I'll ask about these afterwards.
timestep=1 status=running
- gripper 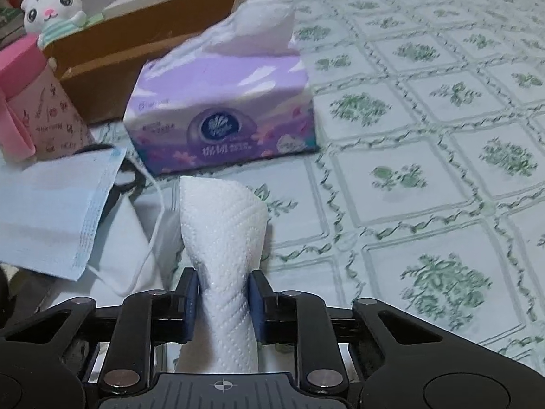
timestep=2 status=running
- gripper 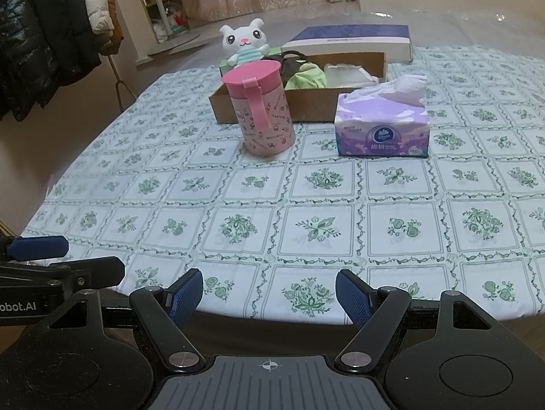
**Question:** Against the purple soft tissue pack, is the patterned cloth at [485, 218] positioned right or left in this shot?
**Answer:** Right

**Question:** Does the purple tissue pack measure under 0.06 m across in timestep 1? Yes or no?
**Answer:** No

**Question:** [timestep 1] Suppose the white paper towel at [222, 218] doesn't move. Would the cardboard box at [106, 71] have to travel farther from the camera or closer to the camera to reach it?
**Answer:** Closer

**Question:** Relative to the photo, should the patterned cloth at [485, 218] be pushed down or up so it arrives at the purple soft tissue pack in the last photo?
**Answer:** Up

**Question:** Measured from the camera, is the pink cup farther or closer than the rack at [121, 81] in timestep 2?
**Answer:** Closer

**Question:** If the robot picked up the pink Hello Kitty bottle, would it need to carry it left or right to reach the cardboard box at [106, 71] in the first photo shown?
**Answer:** Right

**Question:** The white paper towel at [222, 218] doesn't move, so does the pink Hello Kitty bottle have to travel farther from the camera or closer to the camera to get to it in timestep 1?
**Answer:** Closer

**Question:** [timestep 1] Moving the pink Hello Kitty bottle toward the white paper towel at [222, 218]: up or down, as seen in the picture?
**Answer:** Down

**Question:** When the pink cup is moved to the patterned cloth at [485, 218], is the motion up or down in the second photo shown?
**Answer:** Down

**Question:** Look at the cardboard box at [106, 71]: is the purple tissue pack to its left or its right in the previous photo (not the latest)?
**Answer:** Right

